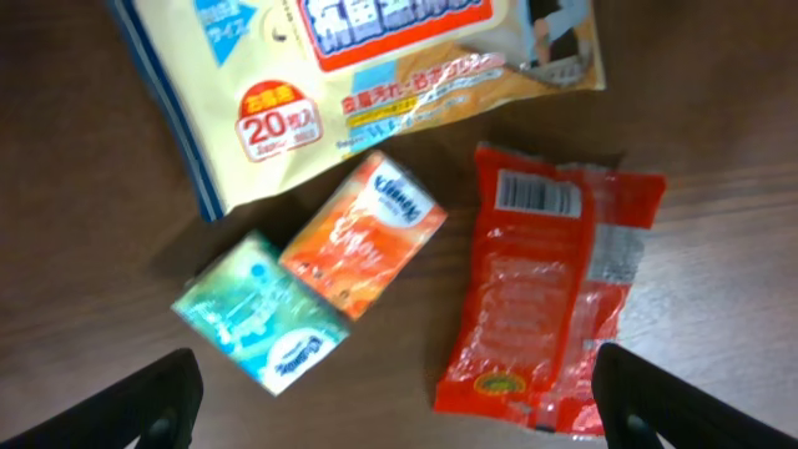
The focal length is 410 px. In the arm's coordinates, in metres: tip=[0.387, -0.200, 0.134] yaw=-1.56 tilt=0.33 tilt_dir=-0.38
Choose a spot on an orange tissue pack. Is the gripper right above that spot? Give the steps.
Orange tissue pack: at (363, 235)
Going straight down, the gripper lands at: (369, 256)
Error right in the picture: about -0.003 m
Error up in the picture: about 0.012 m
Picture right, in the arm's axes = (cos(yaw), sin(yaw)) = (cos(-1.56), sin(-1.56)) = (0.011, -1.000)
Picture up, in the arm's axes = (-sin(yaw), cos(yaw)) = (1.000, 0.011)
Move = error right * picture right + error up * picture up = -0.003 * (0.011, -1.000) + 0.012 * (1.000, 0.011) = (0.012, 0.003) m
New position = tip + move = (0.387, -0.200) + (0.012, 0.003) = (0.399, -0.197) m
Distance to move = sqrt(0.012^2 + 0.003^2) = 0.012 m
Lined up (within 0.02 m)? 0.012 < 0.02, so yes
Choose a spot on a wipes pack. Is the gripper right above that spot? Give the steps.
Wipes pack: at (375, 87)
Going straight down, the gripper lands at: (369, 256)
Error right in the picture: about 0.003 m
Error up in the picture: about 0.083 m
Picture right, in the arm's axes = (cos(yaw), sin(yaw)) = (cos(-1.56), sin(-1.56)) = (0.011, -1.000)
Picture up, in the arm's axes = (-sin(yaw), cos(yaw)) = (1.000, 0.011)
Move = error right * picture right + error up * picture up = 0.003 * (0.011, -1.000) + 0.083 * (1.000, 0.011) = (0.083, -0.002) m
New position = tip + move = (0.387, -0.200) + (0.083, -0.002) = (0.470, -0.202) m
Distance to move = sqrt(0.083^2 + (-0.002)^2) = 0.083 m
Lined up (within 0.02 m)? 0.083 >= 0.02, so no
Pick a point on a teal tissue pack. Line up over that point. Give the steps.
Teal tissue pack: at (263, 327)
Going straight down, the gripper lands at: (369, 256)
Error right in the picture: about -0.053 m
Error up in the picture: about -0.035 m
Picture right, in the arm's axes = (cos(yaw), sin(yaw)) = (cos(-1.56), sin(-1.56)) = (0.011, -1.000)
Picture up, in the arm's axes = (-sin(yaw), cos(yaw)) = (1.000, 0.011)
Move = error right * picture right + error up * picture up = -0.053 * (0.011, -1.000) + (-0.035) * (1.000, 0.011) = (-0.036, 0.053) m
New position = tip + move = (0.387, -0.200) + (-0.036, 0.053) = (0.351, -0.147) m
Distance to move = sqrt((-0.036)^2 + 0.053^2) = 0.064 m
Lined up to begin with (within 0.02 m)? 0.064 >= 0.02, so no
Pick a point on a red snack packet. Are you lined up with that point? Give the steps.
Red snack packet: at (549, 293)
Going straight down, the gripper lands at: (369, 256)
Error right in the picture: about 0.097 m
Error up in the picture: about -0.020 m
Picture right, in the arm's axes = (cos(yaw), sin(yaw)) = (cos(-1.56), sin(-1.56)) = (0.011, -1.000)
Picture up, in the arm's axes = (-sin(yaw), cos(yaw)) = (1.000, 0.011)
Move = error right * picture right + error up * picture up = 0.097 * (0.011, -1.000) + (-0.020) * (1.000, 0.011) = (-0.019, -0.097) m
New position = tip + move = (0.387, -0.200) + (-0.019, -0.097) = (0.368, -0.297) m
Distance to move = sqrt((-0.019)^2 + (-0.097)^2) = 0.099 m
Lined up (within 0.02 m)? 0.099 >= 0.02, so no
